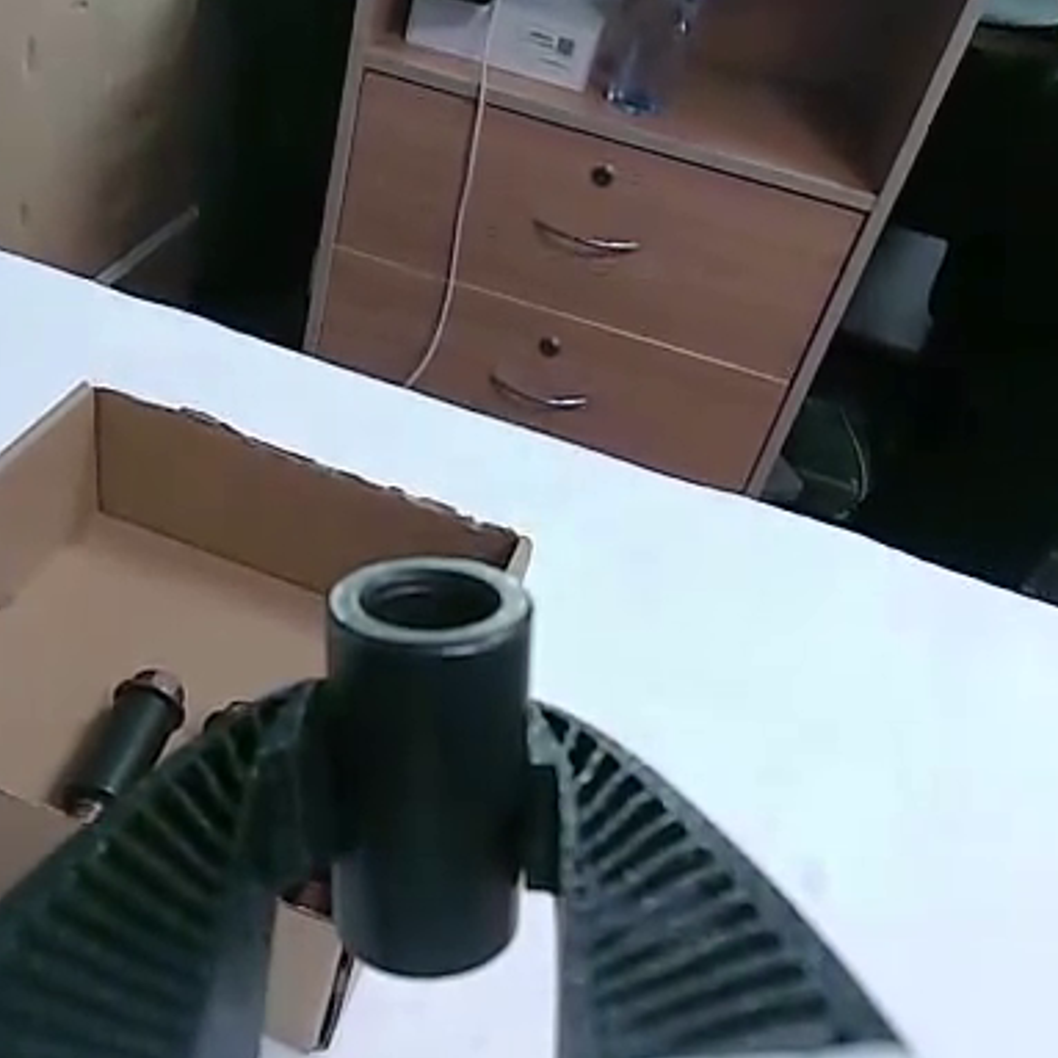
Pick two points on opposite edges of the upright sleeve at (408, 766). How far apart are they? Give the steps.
Actual size ~ 2.1 cm
Edge pixels: (335, 766), (526, 766)
Size in pixels = 526 - 335 = 191 px
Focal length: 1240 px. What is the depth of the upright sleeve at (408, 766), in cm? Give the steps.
Distance from the camera = focal length * actual size / size in pixels = 1240 * 2.1 / 191 = 13.6 cm
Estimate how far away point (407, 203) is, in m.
1.604
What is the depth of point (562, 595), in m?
0.478
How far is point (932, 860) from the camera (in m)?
0.407
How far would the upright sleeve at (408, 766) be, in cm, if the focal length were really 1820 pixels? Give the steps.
Distance from the camera = focal length * actual size / size in pixels = 1820 * 2.1 / 191 = 20.0 cm
